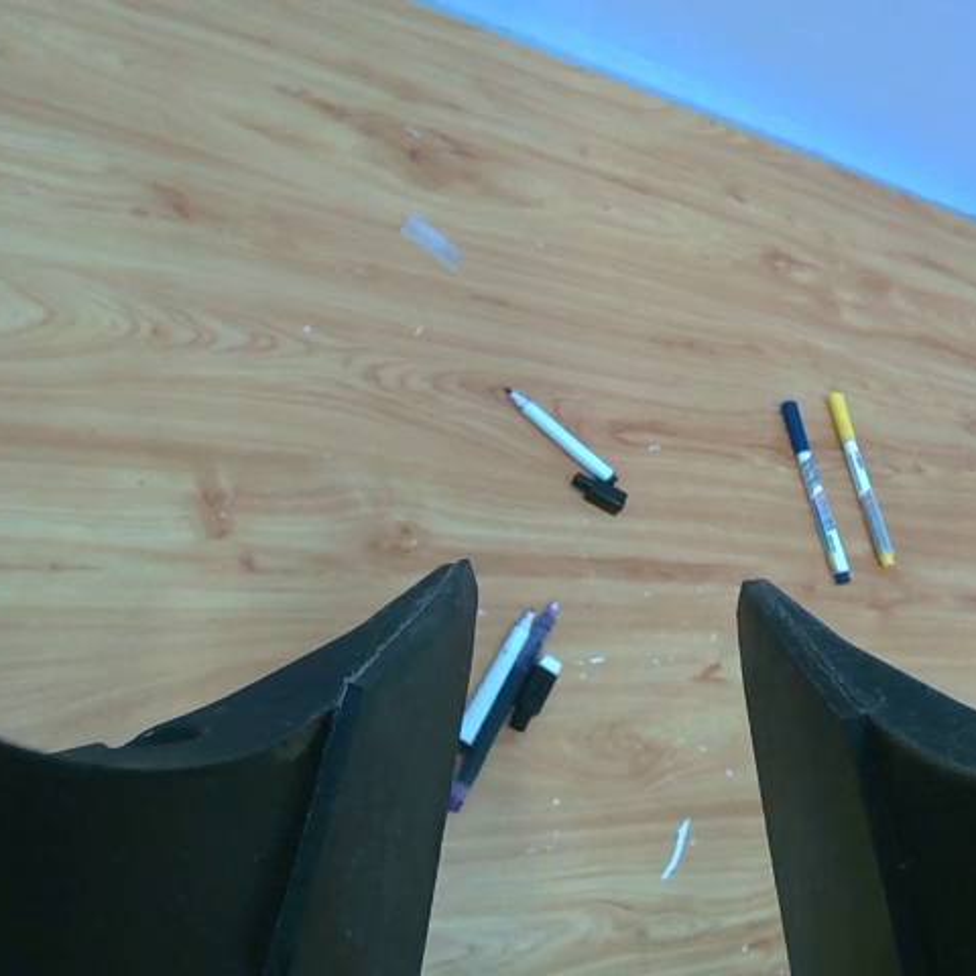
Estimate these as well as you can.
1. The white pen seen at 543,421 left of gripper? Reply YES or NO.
YES
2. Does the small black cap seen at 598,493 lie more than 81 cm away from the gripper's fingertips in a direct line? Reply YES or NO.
NO
